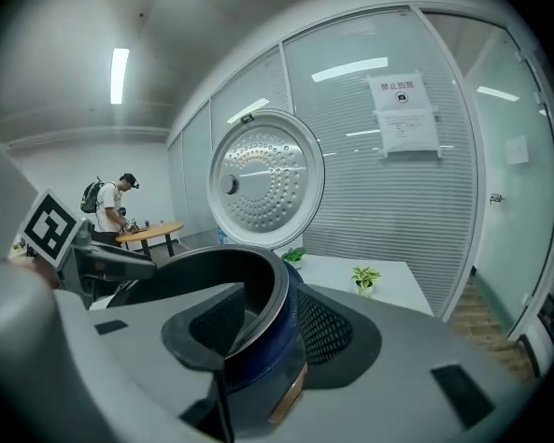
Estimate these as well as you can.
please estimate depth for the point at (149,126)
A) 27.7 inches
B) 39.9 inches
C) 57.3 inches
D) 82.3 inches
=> D
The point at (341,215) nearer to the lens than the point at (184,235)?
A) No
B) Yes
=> B
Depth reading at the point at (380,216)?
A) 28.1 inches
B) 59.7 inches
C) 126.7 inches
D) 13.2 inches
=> A
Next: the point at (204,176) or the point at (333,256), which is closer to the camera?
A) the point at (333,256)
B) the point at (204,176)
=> A
